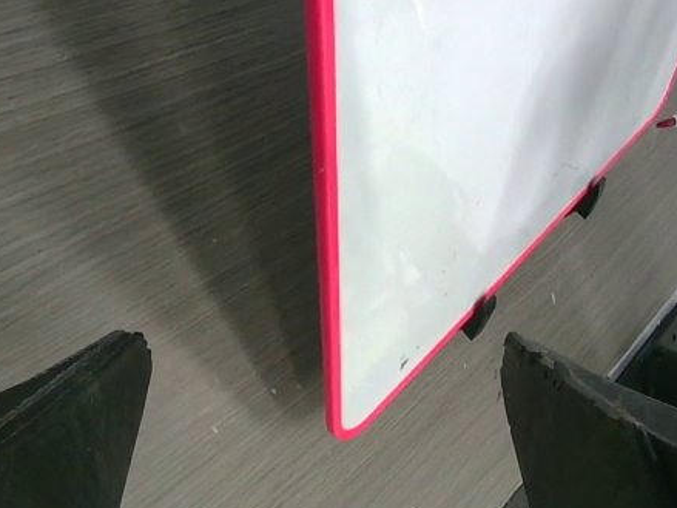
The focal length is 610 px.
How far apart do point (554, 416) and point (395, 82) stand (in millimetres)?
109

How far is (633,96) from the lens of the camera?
41.8cm

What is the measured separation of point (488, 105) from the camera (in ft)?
0.79

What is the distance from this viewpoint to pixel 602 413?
96mm

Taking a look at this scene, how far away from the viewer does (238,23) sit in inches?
11.33

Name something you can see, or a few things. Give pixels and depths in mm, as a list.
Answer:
- whiteboard (491, 101): 242 mm

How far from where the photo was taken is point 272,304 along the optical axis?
11.56 inches

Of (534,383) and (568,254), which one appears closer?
(534,383)

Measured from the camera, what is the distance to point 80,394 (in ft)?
0.35

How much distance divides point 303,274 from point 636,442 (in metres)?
0.23

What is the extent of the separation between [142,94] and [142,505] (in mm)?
172

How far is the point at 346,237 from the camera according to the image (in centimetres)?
20.1

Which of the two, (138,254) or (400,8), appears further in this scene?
(138,254)

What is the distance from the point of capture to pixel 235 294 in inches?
11.05

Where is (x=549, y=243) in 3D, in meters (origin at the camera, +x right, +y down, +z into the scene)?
(0.157, -0.008, 0.451)

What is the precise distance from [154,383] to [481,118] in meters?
0.17

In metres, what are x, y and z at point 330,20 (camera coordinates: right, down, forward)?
(-0.002, -0.056, 0.148)

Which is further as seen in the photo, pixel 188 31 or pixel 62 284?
pixel 188 31
